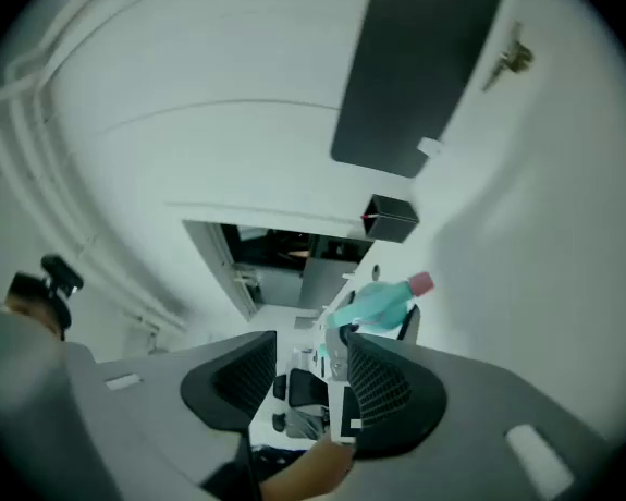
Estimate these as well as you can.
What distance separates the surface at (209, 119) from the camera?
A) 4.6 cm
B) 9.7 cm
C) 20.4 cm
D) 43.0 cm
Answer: D
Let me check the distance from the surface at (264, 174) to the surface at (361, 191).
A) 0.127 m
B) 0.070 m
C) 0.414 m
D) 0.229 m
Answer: C
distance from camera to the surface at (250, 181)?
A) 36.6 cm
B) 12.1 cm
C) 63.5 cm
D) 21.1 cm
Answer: C
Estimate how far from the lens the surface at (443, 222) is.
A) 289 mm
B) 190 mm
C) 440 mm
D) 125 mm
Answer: A
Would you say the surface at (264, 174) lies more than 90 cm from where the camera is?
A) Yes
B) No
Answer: B
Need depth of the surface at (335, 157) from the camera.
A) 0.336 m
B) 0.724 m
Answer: A
